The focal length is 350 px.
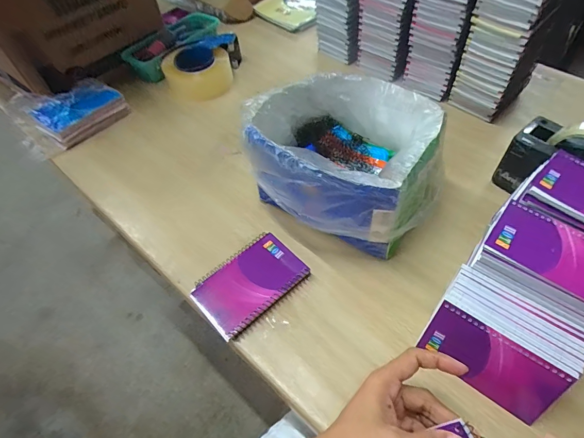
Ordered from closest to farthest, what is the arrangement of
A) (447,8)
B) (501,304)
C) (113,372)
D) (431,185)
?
(501,304), (431,185), (447,8), (113,372)

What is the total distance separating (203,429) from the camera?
1.203m

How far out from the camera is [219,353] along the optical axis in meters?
1.324

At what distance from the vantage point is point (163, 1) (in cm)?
110.4

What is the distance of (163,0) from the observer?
3.602 ft

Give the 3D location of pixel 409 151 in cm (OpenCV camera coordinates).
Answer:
(13.6, -7.7, 39.8)

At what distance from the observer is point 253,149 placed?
0.438m

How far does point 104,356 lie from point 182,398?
366 mm

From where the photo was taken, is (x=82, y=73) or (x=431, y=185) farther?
(x=82, y=73)

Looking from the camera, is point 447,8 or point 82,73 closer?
point 447,8

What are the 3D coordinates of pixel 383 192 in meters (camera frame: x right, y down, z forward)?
(0.097, -0.027, 0.366)

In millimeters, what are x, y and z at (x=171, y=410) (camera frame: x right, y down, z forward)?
(-412, 664, 1257)

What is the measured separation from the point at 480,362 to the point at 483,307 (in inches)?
2.32

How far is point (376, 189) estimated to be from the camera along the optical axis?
36.4 centimetres

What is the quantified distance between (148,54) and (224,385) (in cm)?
105.5

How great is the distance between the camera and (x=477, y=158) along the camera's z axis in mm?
599

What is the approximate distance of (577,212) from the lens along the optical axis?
1.214ft

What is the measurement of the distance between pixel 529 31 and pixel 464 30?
100mm

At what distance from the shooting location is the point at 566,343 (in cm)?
32.3

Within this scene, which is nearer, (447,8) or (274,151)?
(274,151)

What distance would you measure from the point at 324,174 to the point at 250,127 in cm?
12.5

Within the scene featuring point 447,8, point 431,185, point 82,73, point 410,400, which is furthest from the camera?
point 82,73

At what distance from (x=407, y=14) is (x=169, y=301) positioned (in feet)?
4.443
